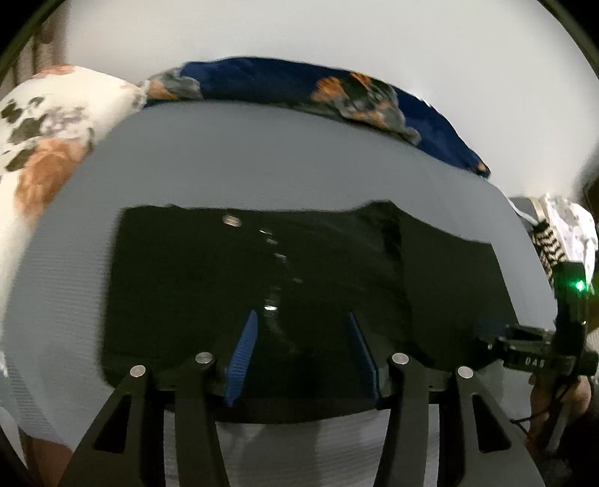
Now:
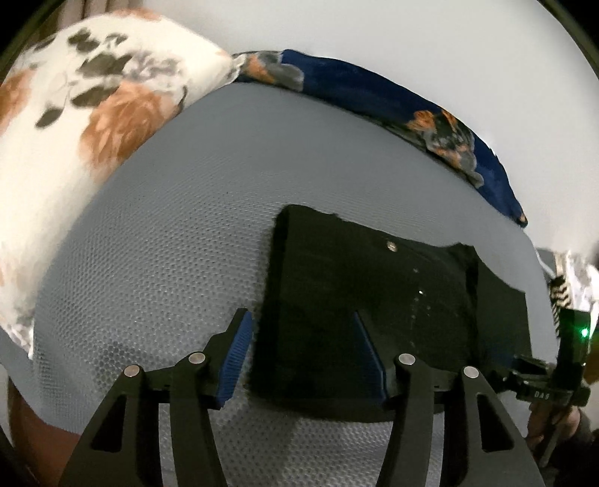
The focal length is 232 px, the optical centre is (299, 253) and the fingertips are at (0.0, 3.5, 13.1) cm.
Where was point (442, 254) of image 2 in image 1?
[343, 218]
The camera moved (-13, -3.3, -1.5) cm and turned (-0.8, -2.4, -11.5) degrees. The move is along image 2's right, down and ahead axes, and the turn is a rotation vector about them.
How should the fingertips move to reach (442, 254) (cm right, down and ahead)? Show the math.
Same point in image 1: (343, 218)
Lens distortion: too large to triangulate
Depth by eye: about 26.9 cm
Right of the camera: about 19.2 cm
Down from the camera: about 0.2 cm
Offset = (right, down, depth) - fingertips = (19.2, 0.2, 26.9) - (0.0, 3.5, 13.1) = (19.2, -3.3, 13.8) cm
Is that point where the fingertips would close? no
